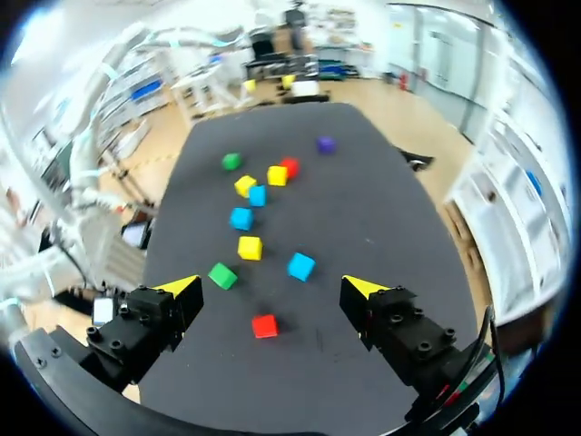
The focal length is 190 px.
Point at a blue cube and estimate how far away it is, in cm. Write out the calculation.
Pixel: (301, 265)
Endpoints: (289, 261), (310, 272)
Span in pixels = √((310 - 289)² + (272 - 261)²) = 24 px
True span ≈ 3.6 cm
Depth = focal length × true span / span in pixels = 190 × 3.6 / 24 = 28.5 cm
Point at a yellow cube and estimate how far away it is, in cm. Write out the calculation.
Pixel: (249, 244)
Endpoints: (238, 248), (261, 248)
Span in pixels = 261 - 238 = 23 px
True span ≈ 3.9 cm
Depth = focal length × true span / span in pixels = 190 × 3.9 / 23 = 32.2 cm
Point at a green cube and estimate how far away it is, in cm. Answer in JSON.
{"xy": [221, 274], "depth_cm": 28.3}
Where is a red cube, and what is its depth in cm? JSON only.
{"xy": [265, 327], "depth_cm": 23.1}
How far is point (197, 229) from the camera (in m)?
0.377
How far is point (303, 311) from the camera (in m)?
0.267
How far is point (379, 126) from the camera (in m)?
2.004
